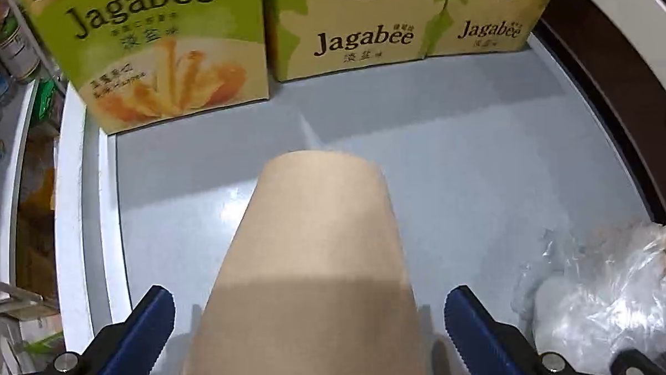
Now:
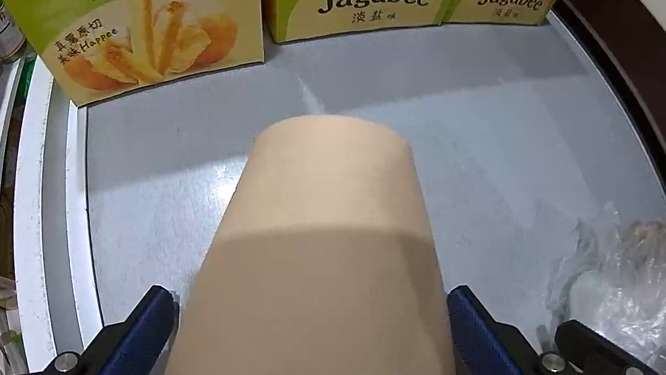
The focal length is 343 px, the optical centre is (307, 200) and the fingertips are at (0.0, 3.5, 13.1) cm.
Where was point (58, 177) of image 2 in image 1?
[93, 196]
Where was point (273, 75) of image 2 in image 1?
[276, 110]
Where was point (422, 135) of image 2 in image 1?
[402, 160]
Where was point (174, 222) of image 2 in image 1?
[195, 234]
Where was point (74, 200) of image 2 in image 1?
[107, 215]
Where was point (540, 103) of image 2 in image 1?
[517, 124]
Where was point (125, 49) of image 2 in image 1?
[151, 88]
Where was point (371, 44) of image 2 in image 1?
[361, 81]
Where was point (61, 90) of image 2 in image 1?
[93, 120]
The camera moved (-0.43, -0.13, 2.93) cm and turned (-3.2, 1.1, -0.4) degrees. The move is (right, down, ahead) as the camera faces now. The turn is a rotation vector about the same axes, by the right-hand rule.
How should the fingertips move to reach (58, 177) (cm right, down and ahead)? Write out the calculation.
In image 1: (93, 196)
Lens distortion: too large to triangulate
Estimated depth ≈ 12.4 cm
Right of the camera ≈ -11.2 cm
Down from the camera ≈ -1.0 cm
Offset = (right, down, depth) - fingertips = (-11.2, -1.0, 12.4) - (0.0, 3.5, 13.1) = (-11.2, -4.5, -0.7) cm
Between the fingers? no
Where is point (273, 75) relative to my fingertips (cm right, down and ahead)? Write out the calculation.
In image 1: (276, 110)
Lens distortion: too large to triangulate
Estimated depth ≈ 15.5 cm
Right of the camera ≈ -1.6 cm
Down from the camera ≈ -5.9 cm
Offset = (right, down, depth) - fingertips = (-1.6, -5.9, 15.5) - (0.0, 3.5, 13.1) = (-1.6, -9.4, 2.4) cm
Between the fingers? no
